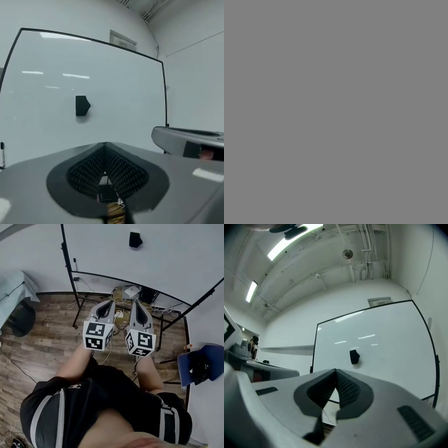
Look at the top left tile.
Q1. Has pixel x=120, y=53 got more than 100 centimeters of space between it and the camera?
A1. no

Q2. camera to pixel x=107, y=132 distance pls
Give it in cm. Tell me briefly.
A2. From the lens, pixel x=107, y=132 is about 61.2 centimeters away.

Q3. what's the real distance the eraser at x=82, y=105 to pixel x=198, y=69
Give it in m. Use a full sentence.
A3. The distance separating the eraser at x=82, y=105 and pixel x=198, y=69 is roughly 1.443 meters.

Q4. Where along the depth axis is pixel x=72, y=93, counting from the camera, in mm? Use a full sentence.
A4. Relative to the camera, pixel x=72, y=93 sits at a depth of 534 millimeters.

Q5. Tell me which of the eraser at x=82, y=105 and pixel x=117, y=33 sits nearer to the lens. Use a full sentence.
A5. When the eraser at x=82, y=105 and pixel x=117, y=33 are compared by distance to the camera, the closer is the eraser at x=82, y=105.

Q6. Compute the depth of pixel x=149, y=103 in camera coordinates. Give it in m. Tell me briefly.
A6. Pixel x=149, y=103 sits 0.754 meters from the camera.

